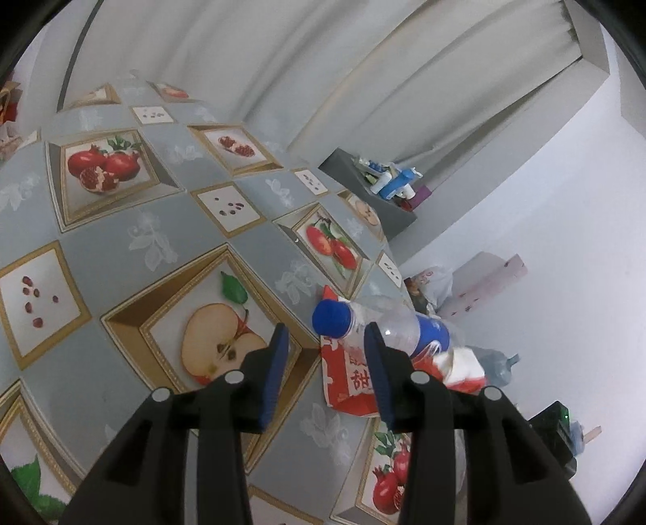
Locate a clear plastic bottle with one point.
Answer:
(398, 327)

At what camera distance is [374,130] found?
1055 mm

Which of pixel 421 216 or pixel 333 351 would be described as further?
pixel 421 216

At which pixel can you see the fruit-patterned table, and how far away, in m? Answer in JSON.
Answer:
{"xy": [141, 242], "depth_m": 0.156}

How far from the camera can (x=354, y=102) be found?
849 mm

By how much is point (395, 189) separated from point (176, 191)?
946 mm

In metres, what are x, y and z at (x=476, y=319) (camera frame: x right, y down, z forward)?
(1.042, 0.349, 1.428)

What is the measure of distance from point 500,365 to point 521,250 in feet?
2.46

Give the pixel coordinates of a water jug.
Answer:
(501, 363)

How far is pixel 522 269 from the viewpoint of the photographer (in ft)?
3.81

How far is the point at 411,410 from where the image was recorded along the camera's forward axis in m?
0.06

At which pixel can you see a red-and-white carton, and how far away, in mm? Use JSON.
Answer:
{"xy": [349, 380], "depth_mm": 191}

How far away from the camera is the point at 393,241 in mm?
1503

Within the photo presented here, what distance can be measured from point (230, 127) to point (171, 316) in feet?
1.17

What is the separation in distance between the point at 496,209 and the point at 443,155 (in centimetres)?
45.9

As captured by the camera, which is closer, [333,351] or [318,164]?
[333,351]

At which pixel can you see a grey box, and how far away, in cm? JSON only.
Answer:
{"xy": [363, 177], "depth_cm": 103.0}

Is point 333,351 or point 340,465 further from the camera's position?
point 333,351

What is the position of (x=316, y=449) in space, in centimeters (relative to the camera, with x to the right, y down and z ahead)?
(-0.4, 13.6, 15.1)

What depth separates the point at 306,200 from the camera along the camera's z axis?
37.1cm

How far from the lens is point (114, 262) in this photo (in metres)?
0.13

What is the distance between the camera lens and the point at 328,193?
17.45 inches
